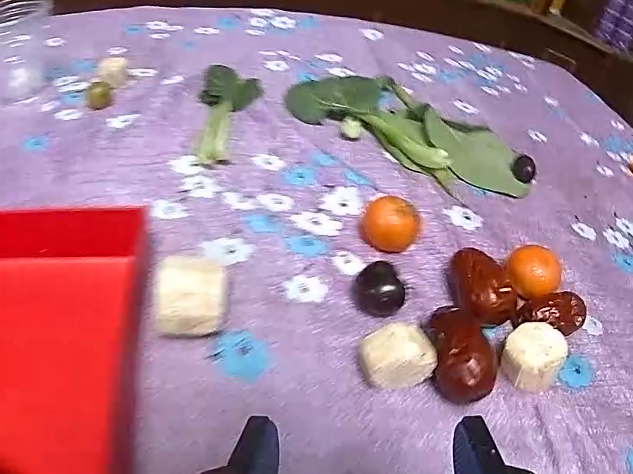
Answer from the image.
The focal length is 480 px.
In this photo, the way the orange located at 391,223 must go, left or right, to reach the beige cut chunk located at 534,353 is right.
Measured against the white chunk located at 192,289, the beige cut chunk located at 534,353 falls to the right in the image.
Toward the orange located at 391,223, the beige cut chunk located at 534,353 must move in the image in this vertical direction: up.
